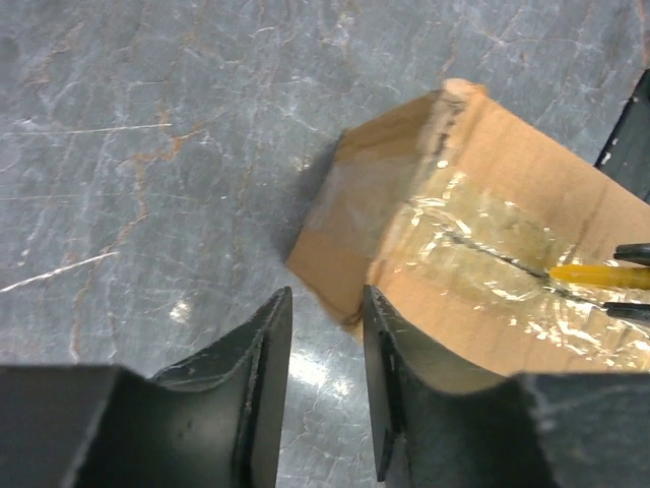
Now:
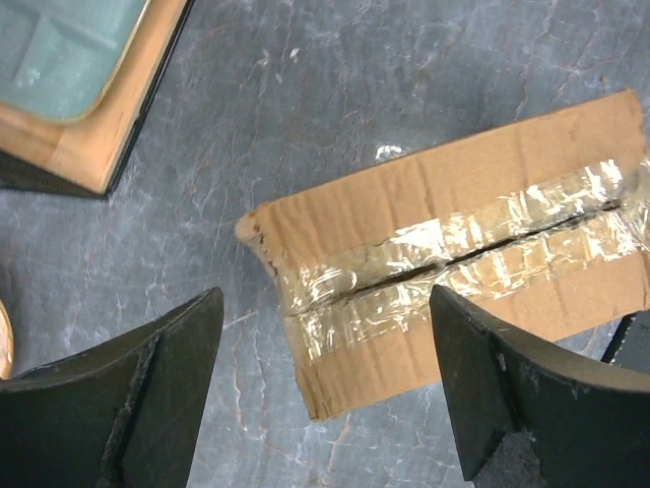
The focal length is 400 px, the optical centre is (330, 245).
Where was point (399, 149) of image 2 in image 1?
[317, 83]
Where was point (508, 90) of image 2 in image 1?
[436, 45]
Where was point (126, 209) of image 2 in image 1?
out of view
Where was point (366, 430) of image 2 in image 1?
hidden
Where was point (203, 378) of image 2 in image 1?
on the gripper
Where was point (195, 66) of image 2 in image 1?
out of view
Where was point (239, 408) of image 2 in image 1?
hidden
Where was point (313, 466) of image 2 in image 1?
hidden
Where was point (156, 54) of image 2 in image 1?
out of view
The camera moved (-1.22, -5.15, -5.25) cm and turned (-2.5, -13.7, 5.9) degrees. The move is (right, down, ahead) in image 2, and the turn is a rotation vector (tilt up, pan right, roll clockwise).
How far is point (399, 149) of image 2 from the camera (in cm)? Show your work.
In image 1: (317, 83)
Lens distortion: small
Without the rotation = (317, 83) rotated by (2.5, 13.7, -5.9) degrees = (396, 57)
Disparity in y = 57 - 149 = -92 px
Pixels from centre = 57 - 245 = -188 px
Depth = (focal length · move down - pixels from centre · move ahead) / disparity = (400 · (-5.15) - (-188) · (-5.25)) / (-92) = (-2060 - 987) / (-92) = -3047 / (-92) = 33.1 cm
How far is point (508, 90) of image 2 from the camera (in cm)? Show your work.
In image 1: (436, 45)
Lens distortion: small
Without the rotation = (436, 45) rotated by (2.5, 13.7, -5.9) degrees = (526, -14)
Disparity in y = -14 - 90 = -104 px
Pixels from centre = -14 - 245 = -259 px
Depth = (focal length · move down - pixels from centre · move ahead) / disparity = (400 · (-5.15) - (-259) · (-5.25)) / (-104) = (-2060 - 1359.75) / (-104) = -3419.75 / (-104) = 32.9 cm
